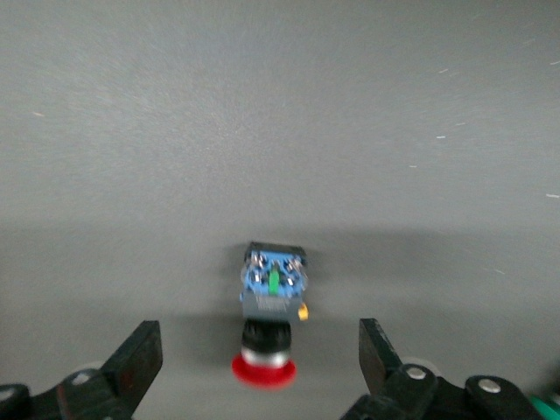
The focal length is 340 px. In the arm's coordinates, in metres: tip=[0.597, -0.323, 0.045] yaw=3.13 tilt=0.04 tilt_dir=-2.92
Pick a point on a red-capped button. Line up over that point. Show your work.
Red-capped button: pixel (270, 317)
Spot straight below the gripper: (262, 320)
Gap right in the image ≈ 0.004 m
Gap up in the image ≈ 0.002 m
Image right, in the arm's axes = (cos(yaw), sin(yaw)) = (cos(3.13), sin(3.13)) = (-1.000, 0.012)
Image up, in the arm's axes = (-sin(yaw), cos(yaw)) = (-0.012, -1.000)
Move = gap right * image right + gap up * image up = 0.004 * (-1.000, 0.012) + 0.002 * (-0.012, -1.000) = (-0.004, -0.002) m
Goal = tip + move = (0.597, -0.323) + (-0.004, -0.002) = (0.593, -0.325) m
Length of the move = sqrt((-0.004)^2 + (-0.002)^2) = 0.004 m
Lined up already (within 0.02 m)? 0.004 < 0.02, so yes
